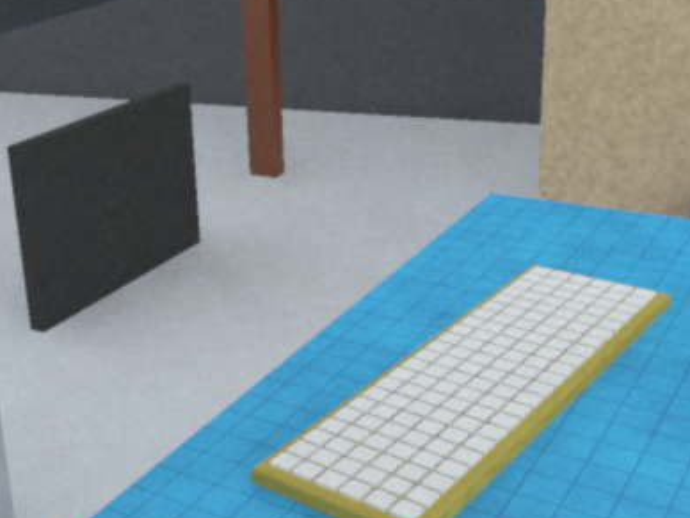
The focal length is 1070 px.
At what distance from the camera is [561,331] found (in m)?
0.928

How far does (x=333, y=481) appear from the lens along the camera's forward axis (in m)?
0.721

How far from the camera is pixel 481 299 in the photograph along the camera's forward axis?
103.0 centimetres

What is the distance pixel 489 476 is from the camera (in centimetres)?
74.8

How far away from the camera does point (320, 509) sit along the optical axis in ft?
2.340

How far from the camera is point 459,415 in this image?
807mm

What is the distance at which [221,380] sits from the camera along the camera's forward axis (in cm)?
223.0

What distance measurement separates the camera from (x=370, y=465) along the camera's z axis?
741mm

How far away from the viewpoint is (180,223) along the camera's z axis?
286.2cm
